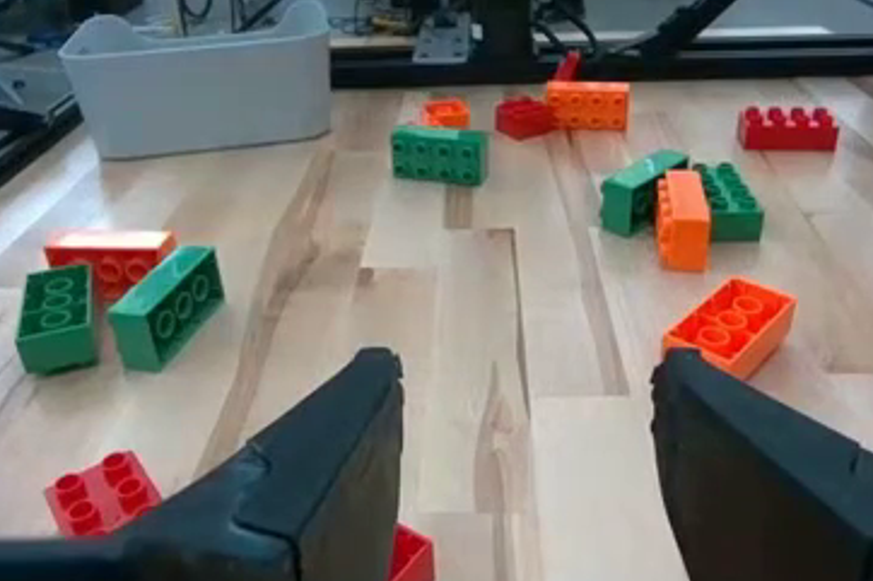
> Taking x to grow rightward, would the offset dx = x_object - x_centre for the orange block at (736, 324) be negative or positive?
positive
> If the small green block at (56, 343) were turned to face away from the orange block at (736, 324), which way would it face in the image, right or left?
left
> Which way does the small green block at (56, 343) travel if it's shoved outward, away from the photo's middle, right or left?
left
